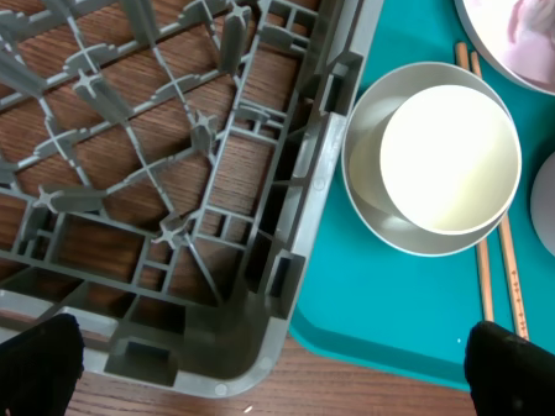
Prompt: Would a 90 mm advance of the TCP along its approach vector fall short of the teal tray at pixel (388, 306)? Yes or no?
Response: Yes

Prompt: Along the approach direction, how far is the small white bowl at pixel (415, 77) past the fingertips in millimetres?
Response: 181 mm

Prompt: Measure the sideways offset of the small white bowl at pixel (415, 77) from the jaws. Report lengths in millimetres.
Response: Right 86 mm

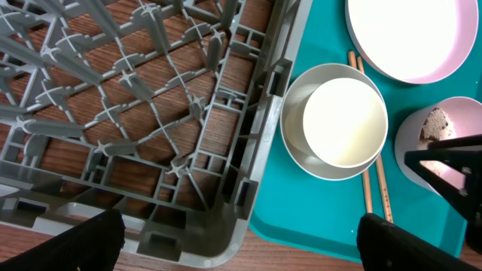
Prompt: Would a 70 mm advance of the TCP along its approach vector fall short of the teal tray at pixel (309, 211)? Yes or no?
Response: Yes

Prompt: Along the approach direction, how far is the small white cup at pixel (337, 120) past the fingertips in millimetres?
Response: 122 mm

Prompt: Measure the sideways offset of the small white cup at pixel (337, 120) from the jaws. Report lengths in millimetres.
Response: Right 82 mm

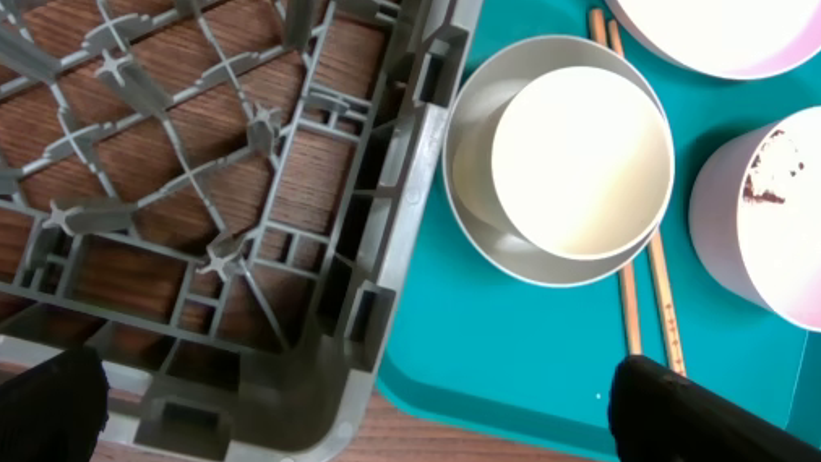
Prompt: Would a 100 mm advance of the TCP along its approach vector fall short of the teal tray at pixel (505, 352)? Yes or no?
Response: Yes

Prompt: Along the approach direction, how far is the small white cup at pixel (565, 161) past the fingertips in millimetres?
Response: 122 mm

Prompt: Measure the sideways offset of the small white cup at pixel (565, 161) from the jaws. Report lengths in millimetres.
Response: Right 82 mm

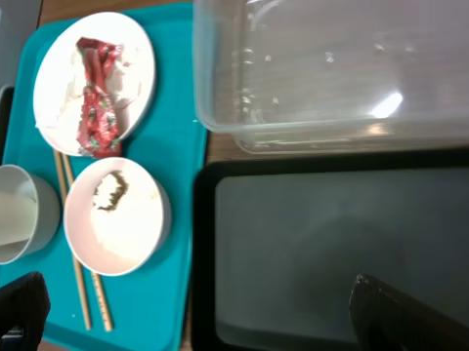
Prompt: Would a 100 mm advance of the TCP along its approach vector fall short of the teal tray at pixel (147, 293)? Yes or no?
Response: Yes

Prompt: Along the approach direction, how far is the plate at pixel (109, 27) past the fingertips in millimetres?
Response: 372 mm

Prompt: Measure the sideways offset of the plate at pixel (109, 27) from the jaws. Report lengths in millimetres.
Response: Left 115 mm

